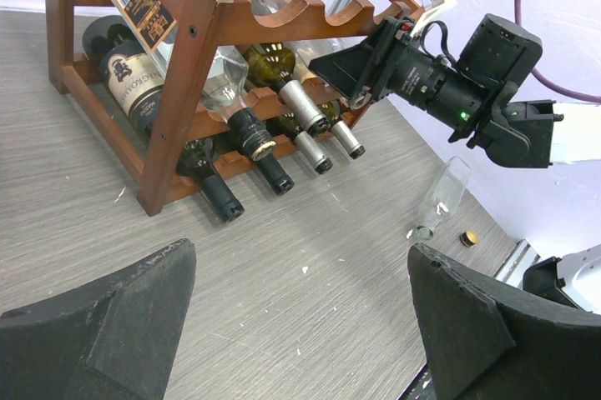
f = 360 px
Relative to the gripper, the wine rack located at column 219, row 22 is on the left.
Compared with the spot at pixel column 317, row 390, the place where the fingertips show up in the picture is higher.
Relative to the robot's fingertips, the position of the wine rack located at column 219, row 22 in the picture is higher.
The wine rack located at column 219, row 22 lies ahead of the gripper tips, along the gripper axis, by 17.3 cm.
